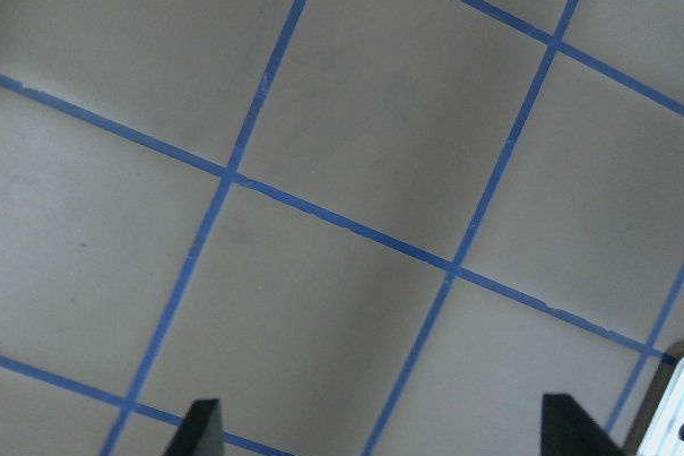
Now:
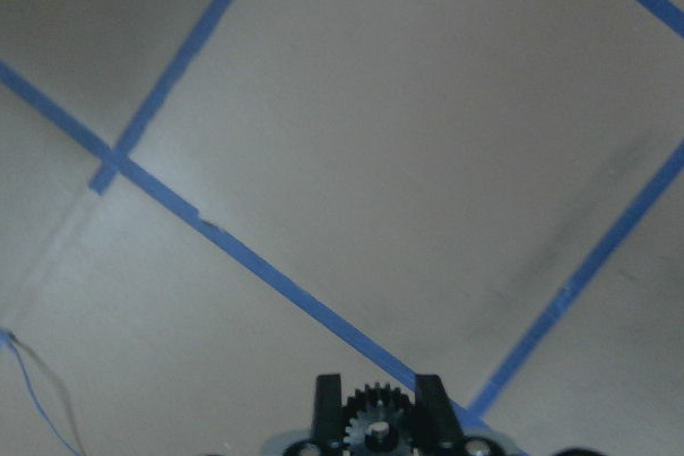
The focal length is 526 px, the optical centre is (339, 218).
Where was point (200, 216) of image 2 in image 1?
[23, 86]
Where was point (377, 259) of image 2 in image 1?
[145, 87]
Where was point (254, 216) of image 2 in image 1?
[59, 78]
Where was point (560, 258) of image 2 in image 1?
[255, 60]
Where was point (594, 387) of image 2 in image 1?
[300, 136]
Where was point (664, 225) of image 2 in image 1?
[309, 27]
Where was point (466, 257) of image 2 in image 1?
[199, 73]
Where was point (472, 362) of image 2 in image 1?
[223, 139]
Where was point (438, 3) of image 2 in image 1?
out of view
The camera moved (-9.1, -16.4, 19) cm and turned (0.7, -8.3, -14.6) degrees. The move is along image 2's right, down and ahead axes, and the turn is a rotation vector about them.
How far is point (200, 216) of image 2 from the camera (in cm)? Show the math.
In image 1: (23, 86)
Lens distortion: small
Without the rotation = (23, 86) rotated by (-0.7, 8.3, 14.6) degrees = (158, 40)
Parallax in y = 40 − 216 = -176 px
Pixels from centre = 40 − 218 = -178 px
Depth = (focal length × move down − pixels from centre × move ahead) ÷ parallax = (526 × (-16.4) − (-178) × 19) ÷ (-176) = (-8626.4 − (-3382)) ÷ (-176) = -5244.4 ÷ (-176) = 29.8 cm
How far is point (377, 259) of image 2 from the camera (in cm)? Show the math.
In image 1: (145, 87)
Lens distortion: small
Without the rotation = (145, 87) rotated by (-0.7, 8.3, 14.6) degrees = (264, 65)
Parallax in y = 65 − 259 = -194 px
Pixels from centre = 65 − 218 = -153 px
Depth = (focal length × move down − pixels from centre × move ahead) ÷ parallax = (526 × (-16.4) − (-153) × 19) ÷ (-194) = (-8626.4 − (-2907)) ÷ (-194) = -5719.4 ÷ (-194) = 29.5 cm
